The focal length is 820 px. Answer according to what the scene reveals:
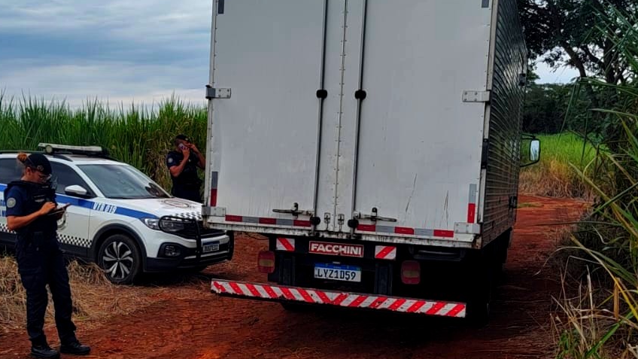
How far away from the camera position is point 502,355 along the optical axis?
7.41m

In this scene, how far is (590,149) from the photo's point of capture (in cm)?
635

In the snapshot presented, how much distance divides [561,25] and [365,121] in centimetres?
1470

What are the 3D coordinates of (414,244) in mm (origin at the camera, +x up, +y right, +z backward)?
(-568, 814, -7176)

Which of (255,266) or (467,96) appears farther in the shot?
(255,266)

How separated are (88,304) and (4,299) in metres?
1.00

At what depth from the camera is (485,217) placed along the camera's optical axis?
7232mm

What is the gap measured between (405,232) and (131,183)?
5.67m

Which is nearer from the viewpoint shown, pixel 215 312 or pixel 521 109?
pixel 215 312

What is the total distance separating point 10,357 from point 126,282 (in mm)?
3683

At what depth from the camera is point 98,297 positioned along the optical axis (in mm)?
9531

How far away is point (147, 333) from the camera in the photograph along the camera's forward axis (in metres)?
8.02

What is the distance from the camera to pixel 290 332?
8270mm

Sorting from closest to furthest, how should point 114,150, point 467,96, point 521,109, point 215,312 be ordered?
point 467,96 < point 215,312 < point 521,109 < point 114,150

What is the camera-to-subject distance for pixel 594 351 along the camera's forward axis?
13.5ft

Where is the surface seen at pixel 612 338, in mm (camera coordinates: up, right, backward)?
(-1219, 2235, -6442)

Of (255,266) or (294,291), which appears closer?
(294,291)

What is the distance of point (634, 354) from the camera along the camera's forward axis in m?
4.35

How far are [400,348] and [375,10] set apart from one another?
3087mm

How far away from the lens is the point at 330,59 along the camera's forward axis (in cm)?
730

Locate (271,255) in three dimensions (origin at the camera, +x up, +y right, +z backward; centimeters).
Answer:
(-72, -45, -776)

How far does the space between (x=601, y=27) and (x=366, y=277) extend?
301 cm

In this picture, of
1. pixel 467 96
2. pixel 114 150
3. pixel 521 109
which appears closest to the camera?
pixel 467 96
